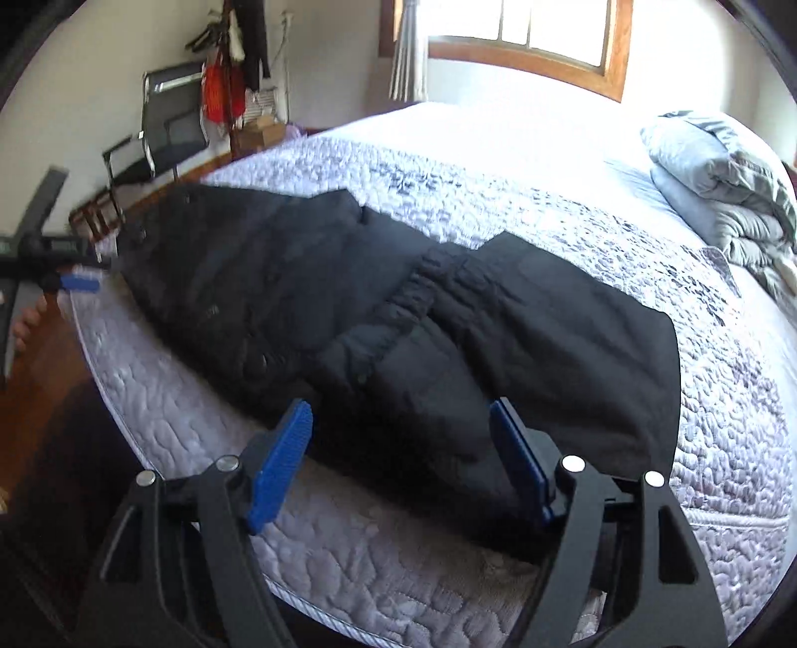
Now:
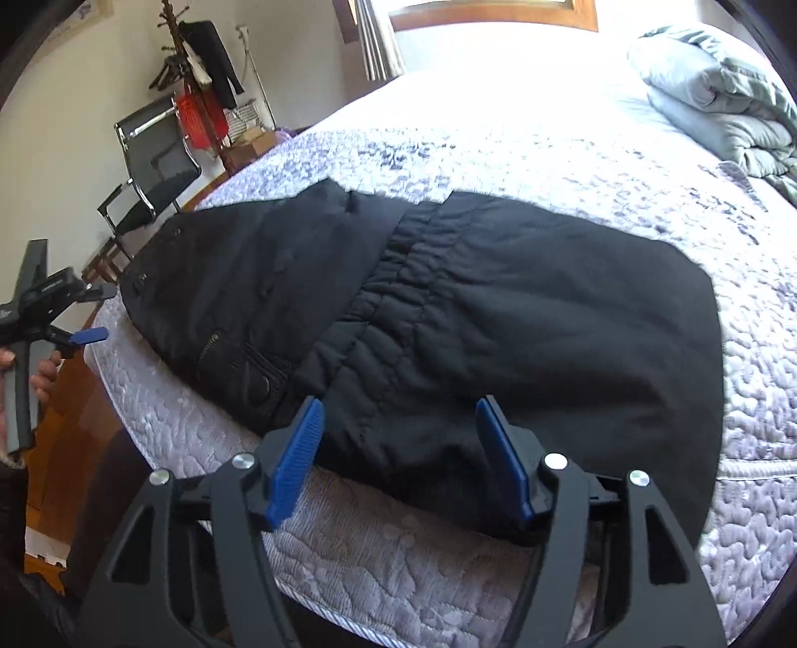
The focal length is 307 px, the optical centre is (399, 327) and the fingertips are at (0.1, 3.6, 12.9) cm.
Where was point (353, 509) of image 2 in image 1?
[325, 494]
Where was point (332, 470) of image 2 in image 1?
[311, 456]
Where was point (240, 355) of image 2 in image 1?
[239, 331]
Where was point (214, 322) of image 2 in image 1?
[215, 295]
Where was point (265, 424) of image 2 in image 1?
[253, 401]
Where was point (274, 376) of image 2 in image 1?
[272, 358]
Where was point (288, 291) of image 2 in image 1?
[295, 283]
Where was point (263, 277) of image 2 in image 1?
[271, 265]
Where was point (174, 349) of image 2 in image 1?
[168, 311]
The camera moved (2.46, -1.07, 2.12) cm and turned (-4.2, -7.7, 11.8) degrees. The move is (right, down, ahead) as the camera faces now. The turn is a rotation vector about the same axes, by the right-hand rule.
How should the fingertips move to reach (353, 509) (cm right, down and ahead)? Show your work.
In image 1: (325, 494)
Lens distortion: noticeable, but triangulation still works here
Without the rotation = (325, 494) rotated by (4.2, 7.7, -11.8) degrees = (400, 470)
Disparity in x = 400 - 353 = 47 px
Pixels from centre = 400 - 399 = 1 px
Depth = (focal length * move right - pixels from centre * move ahead) / disparity = (307 * 2.46 - 1 * 2.12) / 47 = (755.22 - 2.12) / 47 = 753.1 / 47 = 16.0 cm
Right of the camera: about -2.8 cm
Down from the camera: about 11.0 cm
Offset = (right, down, depth) - fingertips = (-2.8, 11.0, 16.0) - (0.1, 3.6, 12.9) = (-2.9, 7.4, 3.1) cm
Is that point where the fingertips would close? no
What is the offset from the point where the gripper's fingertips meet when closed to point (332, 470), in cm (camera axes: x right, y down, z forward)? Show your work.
In image 1: (311, 456)
Lens distortion: small
Without the rotation = (311, 456) rotated by (4.2, 7.7, -11.8) degrees = (380, 438)
Disparity in x = 380 - 332 = 48 px
Pixels from centre = 380 - 399 = -19 px
Depth = (focal length * move right - pixels from centre * move ahead) / disparity = (307 * 2.46 - (-19) * 2.12) / 48 = (755.22 - (-40.28)) / 48 = 795.5 / 48 = 16.6 cm
Right of the camera: about -4.0 cm
Down from the camera: about 8.5 cm
Offset = (right, down, depth) - fingertips = (-4.0, 8.5, 16.6) - (0.1, 3.6, 12.9) = (-4.1, 4.9, 3.7) cm
Is that point where the fingertips would close? no
